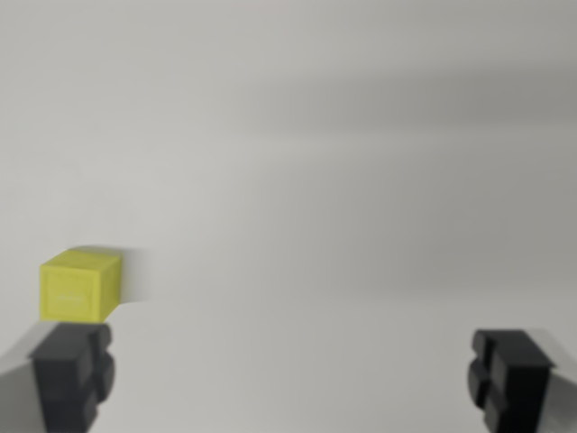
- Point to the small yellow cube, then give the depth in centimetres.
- (79, 286), 41.8 centimeters
